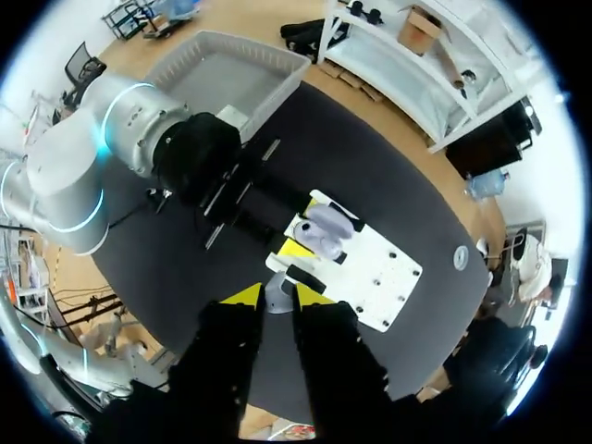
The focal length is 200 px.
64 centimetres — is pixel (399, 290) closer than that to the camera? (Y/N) Y
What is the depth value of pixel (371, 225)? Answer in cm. Approximately 34.4 centimetres.
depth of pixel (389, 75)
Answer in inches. Somewhere near 42.1 inches.
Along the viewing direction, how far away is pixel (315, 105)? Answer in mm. Roughly 366 millimetres.
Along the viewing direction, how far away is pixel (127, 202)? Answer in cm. I'd estimate 32.3 centimetres.
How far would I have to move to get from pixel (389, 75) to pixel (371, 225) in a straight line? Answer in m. roughly 1.490 metres
